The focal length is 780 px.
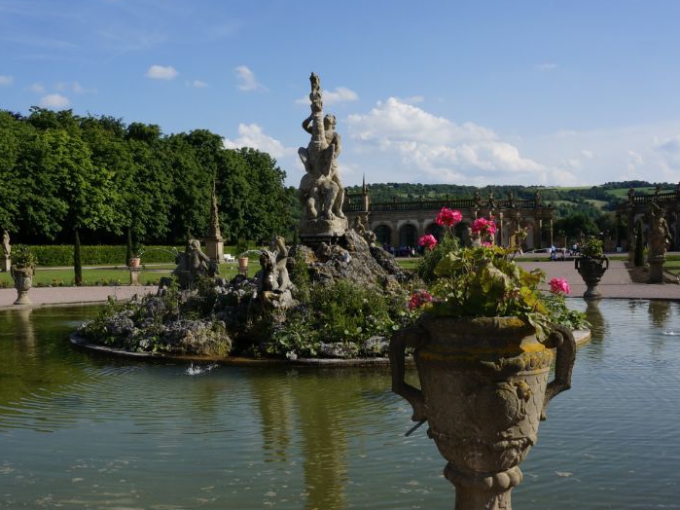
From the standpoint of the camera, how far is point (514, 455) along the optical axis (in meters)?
4.38

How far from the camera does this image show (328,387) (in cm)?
1114

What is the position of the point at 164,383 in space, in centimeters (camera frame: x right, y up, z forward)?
(-260, -191, 1135)

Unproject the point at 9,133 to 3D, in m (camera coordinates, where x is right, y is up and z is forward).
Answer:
(-24.65, 9.05, 56.21)

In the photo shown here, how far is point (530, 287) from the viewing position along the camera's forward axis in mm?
4582

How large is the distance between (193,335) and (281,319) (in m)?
1.60

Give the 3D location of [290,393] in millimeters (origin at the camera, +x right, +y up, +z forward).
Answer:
(-691, -1905, 10694)

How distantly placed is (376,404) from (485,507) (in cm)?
554

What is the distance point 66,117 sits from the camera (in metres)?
72.0

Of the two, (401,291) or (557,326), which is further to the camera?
(401,291)

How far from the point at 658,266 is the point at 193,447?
31769 millimetres

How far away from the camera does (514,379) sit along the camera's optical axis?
4258 mm

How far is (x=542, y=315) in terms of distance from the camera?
4336 millimetres

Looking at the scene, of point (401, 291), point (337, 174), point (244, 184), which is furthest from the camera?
point (244, 184)

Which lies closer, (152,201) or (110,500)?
(110,500)

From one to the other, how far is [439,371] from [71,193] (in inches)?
2288

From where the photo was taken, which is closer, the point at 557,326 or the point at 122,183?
the point at 557,326

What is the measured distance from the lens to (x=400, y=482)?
6715mm

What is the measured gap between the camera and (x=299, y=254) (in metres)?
16.9

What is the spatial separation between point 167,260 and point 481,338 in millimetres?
64622

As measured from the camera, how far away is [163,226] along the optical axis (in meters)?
67.4

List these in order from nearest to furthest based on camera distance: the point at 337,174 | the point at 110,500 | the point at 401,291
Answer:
1. the point at 110,500
2. the point at 401,291
3. the point at 337,174

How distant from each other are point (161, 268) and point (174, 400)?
47815 millimetres
